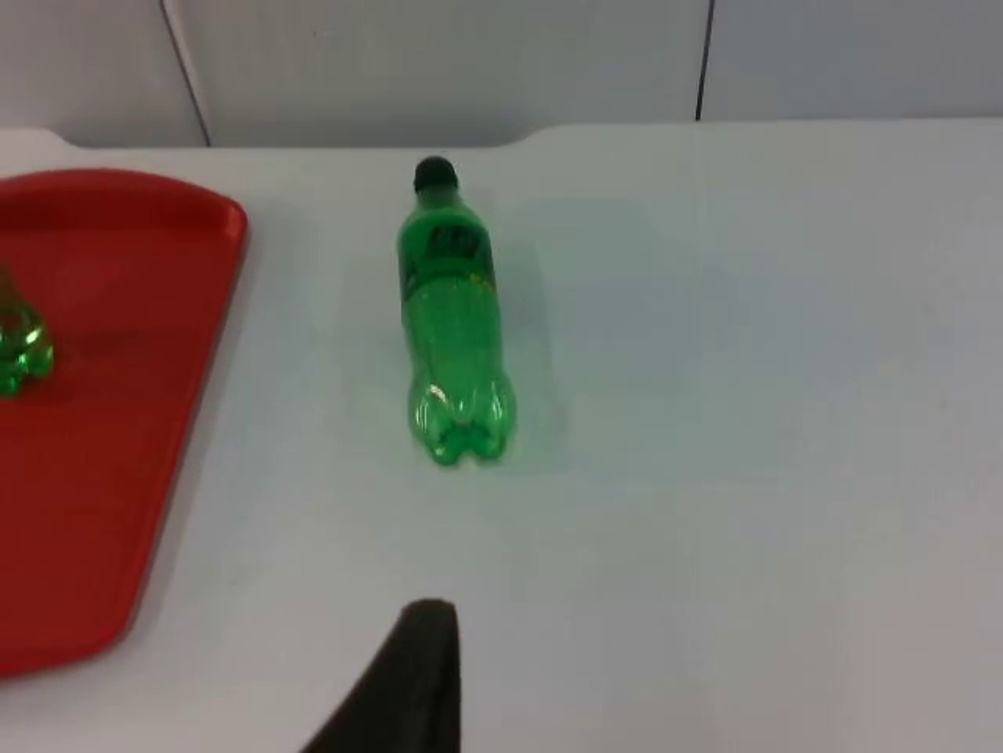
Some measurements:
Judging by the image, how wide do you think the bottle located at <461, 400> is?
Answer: 57mm
